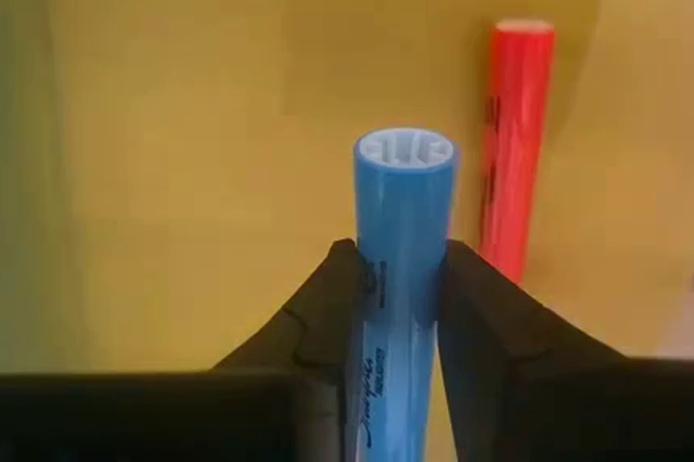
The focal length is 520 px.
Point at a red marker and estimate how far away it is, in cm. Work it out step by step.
Position in the image: (526, 36)
Endpoints: (485, 146), (538, 153)
Size in pixels = √((538 − 485)² + (153 − 146)²) = 53 px
Actual size ≈ 1.6 cm
Depth = focal length × actual size ÷ size in pixels = 520 × 1.6 ÷ 53 = 15.7 cm
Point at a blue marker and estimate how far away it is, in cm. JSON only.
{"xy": [407, 158], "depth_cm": 9.2}
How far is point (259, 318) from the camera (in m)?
0.212
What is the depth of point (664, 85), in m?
0.172
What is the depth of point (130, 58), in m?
0.165
